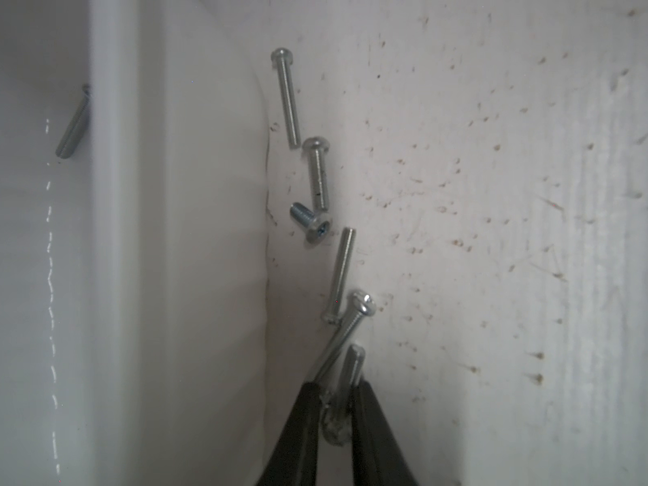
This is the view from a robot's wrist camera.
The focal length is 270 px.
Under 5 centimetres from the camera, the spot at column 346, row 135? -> no
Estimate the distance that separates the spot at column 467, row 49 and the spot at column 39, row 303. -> roughly 24.1 centimetres
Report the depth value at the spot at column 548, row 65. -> roughly 7.5 centimetres
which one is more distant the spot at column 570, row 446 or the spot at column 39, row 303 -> the spot at column 39, row 303
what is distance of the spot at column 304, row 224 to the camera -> roughly 10.4 centimetres
